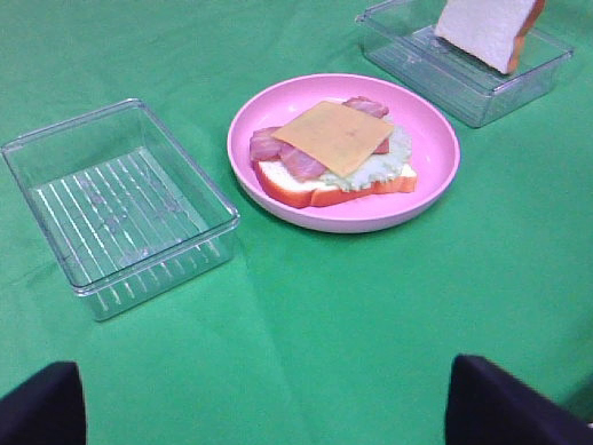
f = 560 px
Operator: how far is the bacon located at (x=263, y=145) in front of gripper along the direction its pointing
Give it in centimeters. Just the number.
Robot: 42
